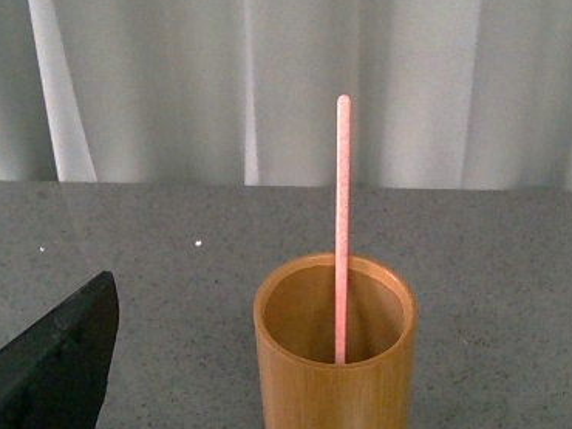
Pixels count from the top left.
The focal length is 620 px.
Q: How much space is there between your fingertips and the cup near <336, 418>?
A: I'd put it at 223 millimeters.
